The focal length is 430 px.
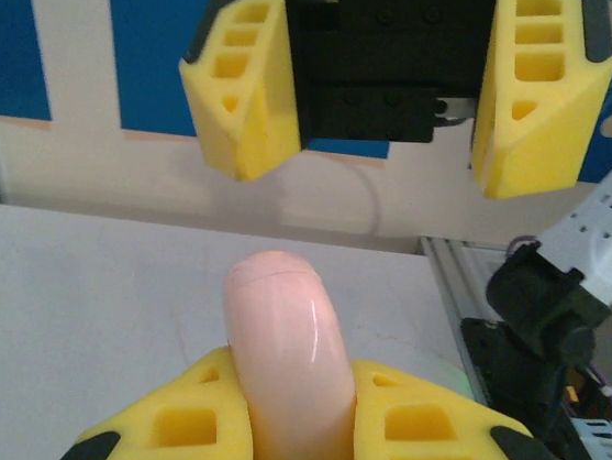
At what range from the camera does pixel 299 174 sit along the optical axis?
26.92 inches

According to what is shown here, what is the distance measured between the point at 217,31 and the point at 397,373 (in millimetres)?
109

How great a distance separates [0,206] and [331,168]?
20.68 inches

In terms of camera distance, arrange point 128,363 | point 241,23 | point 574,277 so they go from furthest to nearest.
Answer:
point 128,363, point 574,277, point 241,23

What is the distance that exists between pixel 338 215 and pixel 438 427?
2.119 feet

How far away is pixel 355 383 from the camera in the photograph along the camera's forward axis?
0.251 feet

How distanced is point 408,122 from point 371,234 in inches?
21.98

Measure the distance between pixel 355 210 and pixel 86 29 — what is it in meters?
0.482

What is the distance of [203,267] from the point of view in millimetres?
579

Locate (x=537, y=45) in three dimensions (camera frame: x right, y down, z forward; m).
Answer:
(0.057, -0.046, 0.106)

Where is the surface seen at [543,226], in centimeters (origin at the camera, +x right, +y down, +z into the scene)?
(38.3, -0.6, 69.9)

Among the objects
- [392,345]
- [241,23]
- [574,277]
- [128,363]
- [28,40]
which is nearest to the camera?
[241,23]

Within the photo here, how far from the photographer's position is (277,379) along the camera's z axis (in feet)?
0.227

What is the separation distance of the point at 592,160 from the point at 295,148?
61.6cm

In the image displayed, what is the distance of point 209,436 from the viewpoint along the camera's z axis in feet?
0.231

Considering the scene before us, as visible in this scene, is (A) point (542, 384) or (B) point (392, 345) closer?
(A) point (542, 384)

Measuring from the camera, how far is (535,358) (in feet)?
1.271

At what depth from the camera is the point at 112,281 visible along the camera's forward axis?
0.534m

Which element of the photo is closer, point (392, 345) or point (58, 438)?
point (58, 438)

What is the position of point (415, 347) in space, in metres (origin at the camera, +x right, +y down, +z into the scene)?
(0.122, 0.130, 0.485)

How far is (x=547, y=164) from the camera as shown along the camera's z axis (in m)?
0.103

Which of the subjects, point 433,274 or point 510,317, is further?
point 433,274

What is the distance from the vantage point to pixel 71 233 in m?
0.620
